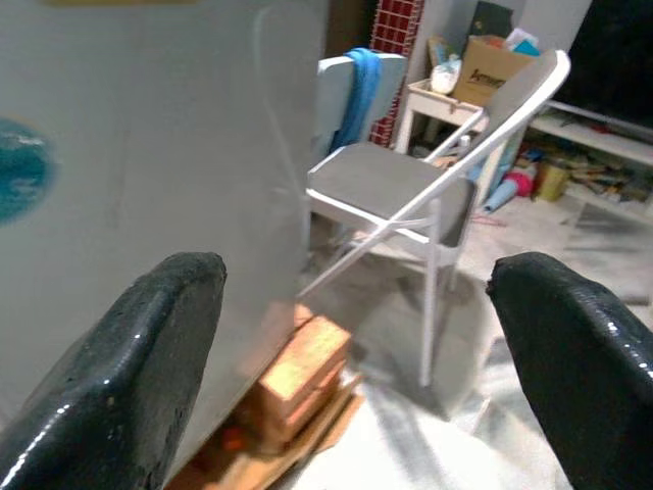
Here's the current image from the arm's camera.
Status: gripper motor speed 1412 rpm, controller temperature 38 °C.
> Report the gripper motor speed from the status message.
1412 rpm
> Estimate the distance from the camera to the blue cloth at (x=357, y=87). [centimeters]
104.3 centimeters
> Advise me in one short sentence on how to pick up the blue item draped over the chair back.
Pinch a fold of it gently and lift it straight up so it clears the chair back.
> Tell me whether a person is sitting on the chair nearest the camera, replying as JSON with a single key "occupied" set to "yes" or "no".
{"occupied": "no"}
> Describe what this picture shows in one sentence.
Two dark gripper fingers frame a cluttered room with a grey-seated chair, a blue cloth draped over another chair behind it, a cardboard box, and some wooden pieces beside a large pale panel.
